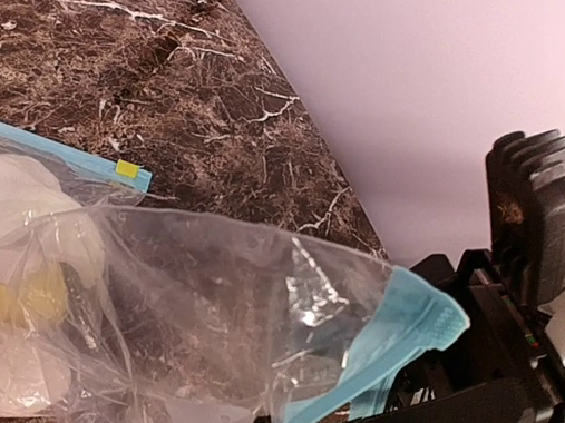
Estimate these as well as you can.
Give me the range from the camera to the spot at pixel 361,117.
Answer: It's about 664 mm away.
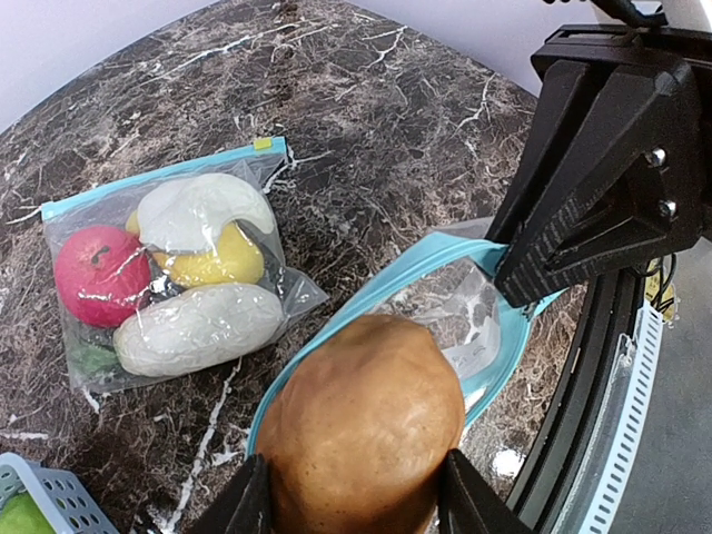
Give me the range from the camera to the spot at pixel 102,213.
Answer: It's about 259 mm away.
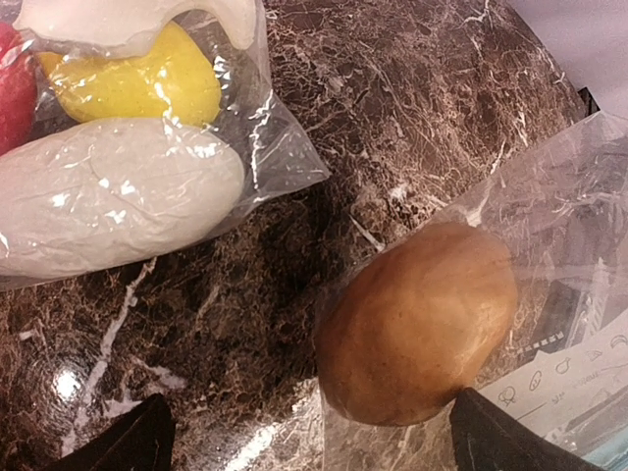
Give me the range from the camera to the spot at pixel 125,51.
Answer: It's about 90 mm away.
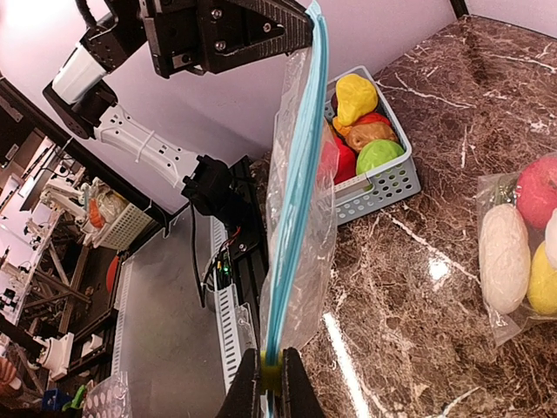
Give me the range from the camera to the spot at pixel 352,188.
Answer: It's about 356 mm away.
